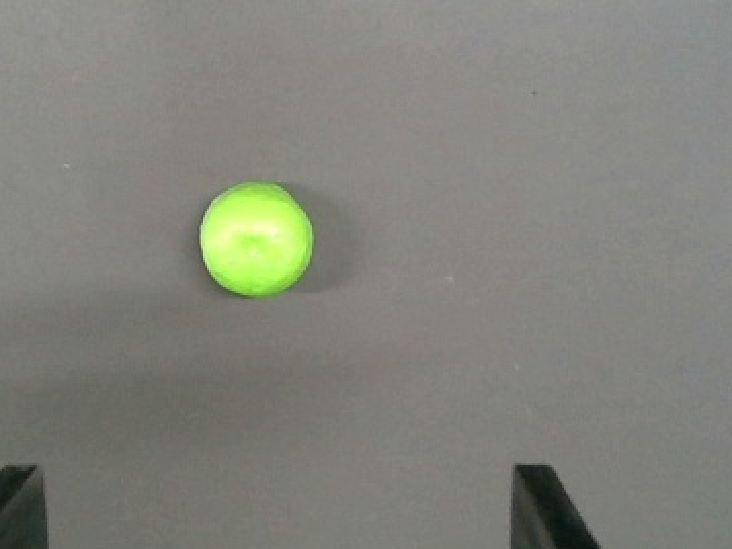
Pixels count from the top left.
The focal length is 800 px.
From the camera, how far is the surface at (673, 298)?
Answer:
24.1 inches, roughly.
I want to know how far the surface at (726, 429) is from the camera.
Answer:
Roughly 25.3 inches from the viewpoint.
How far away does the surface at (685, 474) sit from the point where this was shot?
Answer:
It's 25.6 inches away.
